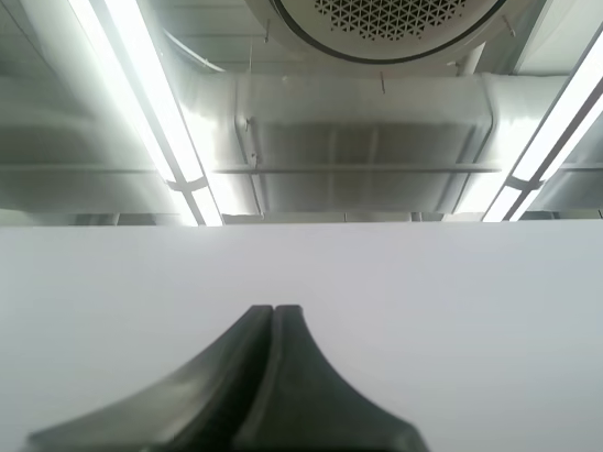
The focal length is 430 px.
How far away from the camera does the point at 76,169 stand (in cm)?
278.8

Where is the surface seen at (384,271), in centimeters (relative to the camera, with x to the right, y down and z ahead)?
(12.0, 6.5, 61.1)

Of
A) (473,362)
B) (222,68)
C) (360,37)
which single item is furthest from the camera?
(222,68)

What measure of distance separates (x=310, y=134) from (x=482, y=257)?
1.90m

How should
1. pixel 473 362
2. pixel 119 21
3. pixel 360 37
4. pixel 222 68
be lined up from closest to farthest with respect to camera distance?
1. pixel 473 362
2. pixel 360 37
3. pixel 119 21
4. pixel 222 68

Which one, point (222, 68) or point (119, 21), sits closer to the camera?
point (119, 21)

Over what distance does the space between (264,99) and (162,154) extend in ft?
2.07

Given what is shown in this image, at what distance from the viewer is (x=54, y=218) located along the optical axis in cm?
357.7

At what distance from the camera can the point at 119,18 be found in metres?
1.47

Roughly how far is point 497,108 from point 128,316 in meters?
2.25

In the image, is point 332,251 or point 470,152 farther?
point 470,152

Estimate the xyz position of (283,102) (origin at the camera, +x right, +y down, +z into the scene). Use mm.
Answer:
(-98, -679, 2354)

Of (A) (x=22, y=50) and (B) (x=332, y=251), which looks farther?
(A) (x=22, y=50)

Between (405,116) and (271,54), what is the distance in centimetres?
87.9

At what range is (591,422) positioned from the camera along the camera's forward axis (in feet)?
1.64

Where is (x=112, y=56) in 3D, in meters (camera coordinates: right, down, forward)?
(-0.718, -0.647, 1.647)

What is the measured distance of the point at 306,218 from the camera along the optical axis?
3.29 m

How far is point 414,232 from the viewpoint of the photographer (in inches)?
25.18

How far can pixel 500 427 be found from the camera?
50.3 centimetres

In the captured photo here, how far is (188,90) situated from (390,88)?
1.13 m

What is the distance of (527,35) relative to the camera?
2.20 metres

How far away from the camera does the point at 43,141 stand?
2570mm

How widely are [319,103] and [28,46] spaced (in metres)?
1.63
